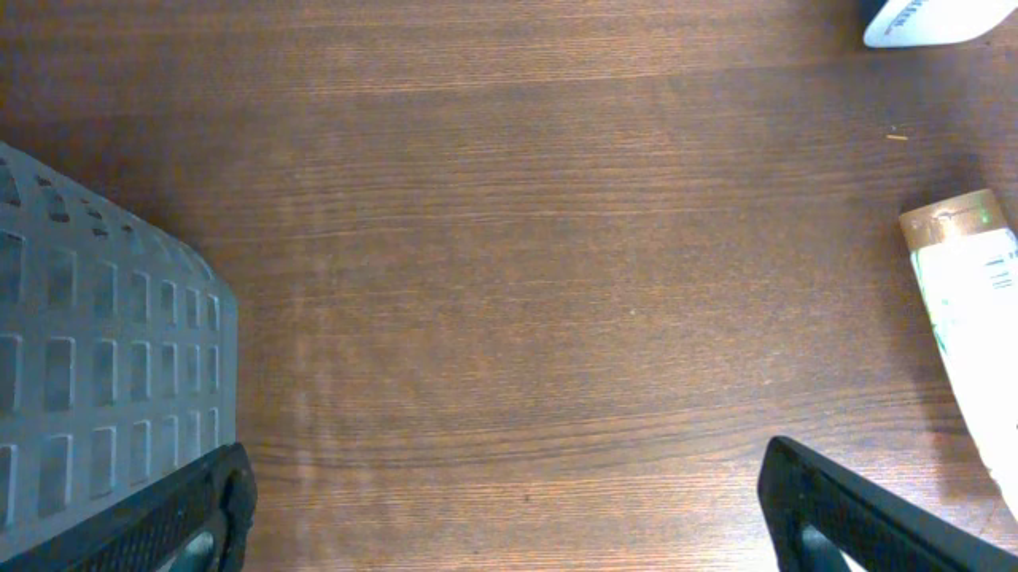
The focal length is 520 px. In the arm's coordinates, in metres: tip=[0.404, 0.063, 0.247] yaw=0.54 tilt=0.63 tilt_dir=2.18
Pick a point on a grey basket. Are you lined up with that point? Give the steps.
Grey basket: at (118, 307)
Where the gripper would land, going straight down: (528, 403)
Offset right in the image ~ -0.175 m
Offset up in the image ~ 0.046 m
Image right, in the arm's axes = (cos(yaw), sin(yaw)) = (cos(0.54), sin(0.54)) = (0.858, 0.514)
Image up, in the arm's axes = (-sin(yaw), cos(yaw)) = (-0.514, 0.858)
Move = offset right * image right + offset up * image up = -0.175 * (0.858, 0.514) + 0.046 * (-0.514, 0.858) = (-0.174, -0.050) m
Goal = tip + move = (0.404, 0.063) + (-0.174, -0.050) = (0.230, 0.013) m
Distance to move = sqrt((-0.174)**2 + (-0.050)**2) = 0.181 m
Lined up (within 0.02 m)? 0.181 >= 0.02, so no
